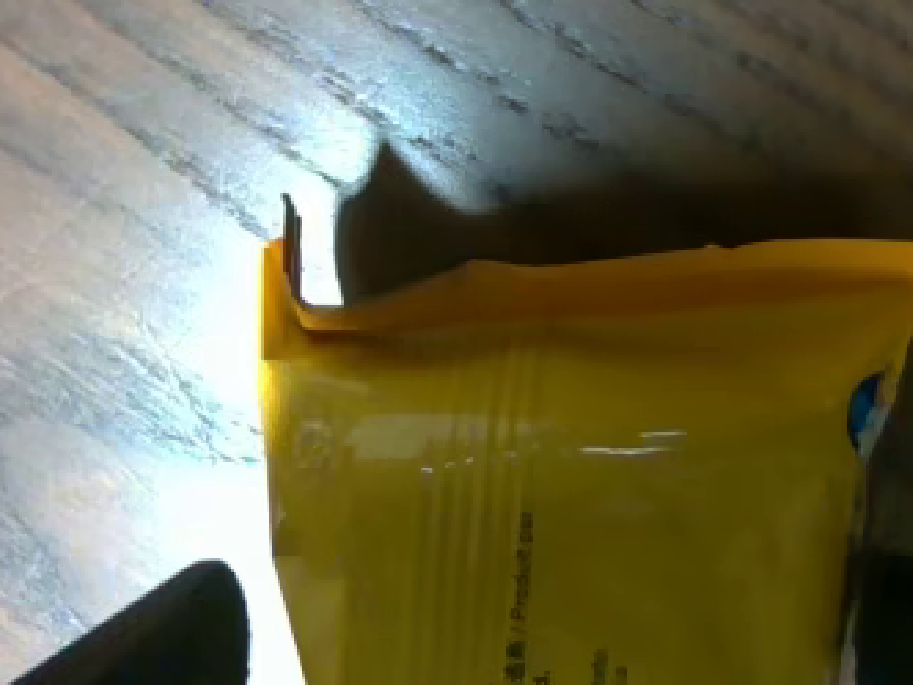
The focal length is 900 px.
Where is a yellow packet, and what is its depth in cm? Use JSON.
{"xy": [570, 430], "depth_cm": 7.3}
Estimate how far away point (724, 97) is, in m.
0.085
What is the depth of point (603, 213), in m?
0.090
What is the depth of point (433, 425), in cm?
7.4
